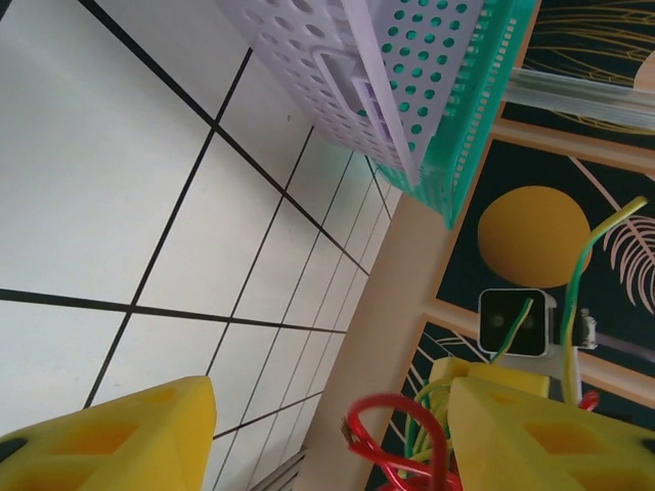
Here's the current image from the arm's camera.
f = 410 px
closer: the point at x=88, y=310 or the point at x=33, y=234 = point at x=33, y=234
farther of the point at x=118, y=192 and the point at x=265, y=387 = point at x=265, y=387
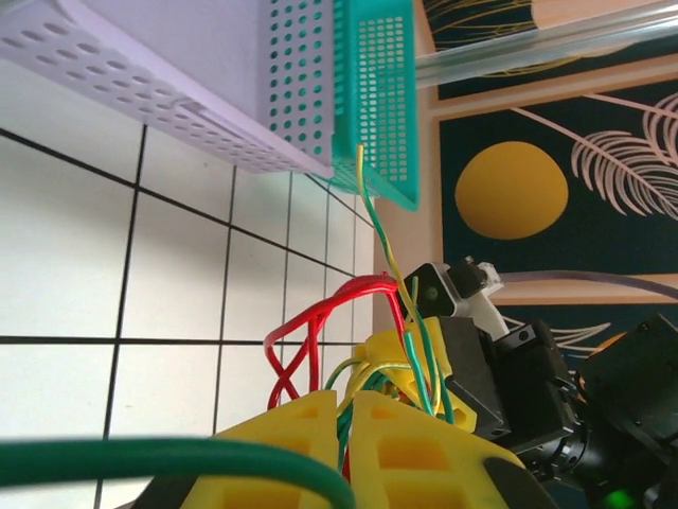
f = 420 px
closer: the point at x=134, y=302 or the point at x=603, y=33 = point at x=134, y=302
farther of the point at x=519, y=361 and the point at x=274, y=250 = point at x=274, y=250
